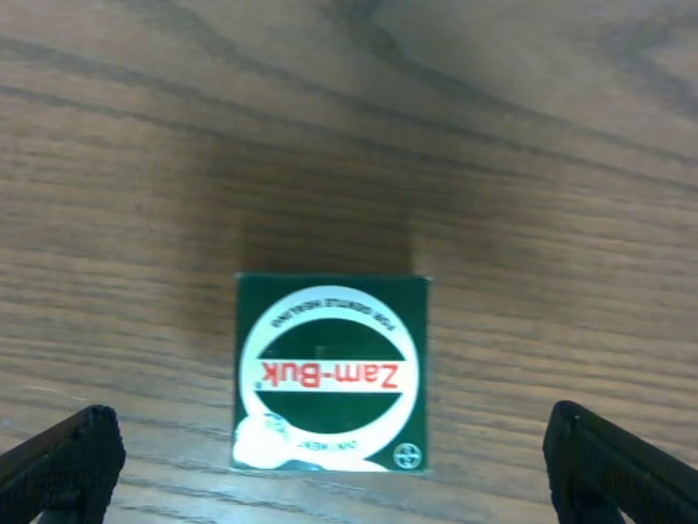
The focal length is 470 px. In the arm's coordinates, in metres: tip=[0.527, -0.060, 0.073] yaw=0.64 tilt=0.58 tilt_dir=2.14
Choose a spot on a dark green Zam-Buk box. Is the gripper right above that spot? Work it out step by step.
Dark green Zam-Buk box: at (329, 393)
Spot straight below the gripper: (310, 392)
Error right in the image ≈ 0.006 m
Error up in the image ≈ -0.001 m
Image right, in the arm's axes = (cos(yaw), sin(yaw)) = (cos(0.64), sin(0.64)) = (0.802, 0.597)
Image up, in the arm's axes = (-sin(yaw), cos(yaw)) = (-0.597, 0.802)
Move = error right × image right + error up × image up = 0.006 × (0.802, 0.597) + (-0.001) × (-0.597, 0.802) = (0.005, 0.003) m
New position = tip + move = (0.527, -0.060) + (0.005, 0.003) = (0.532, -0.057) m
Distance to move = √(0.005² + 0.003²) = 0.006 m
Lined up (within 0.02 m)? 0.006 < 0.02, so yes
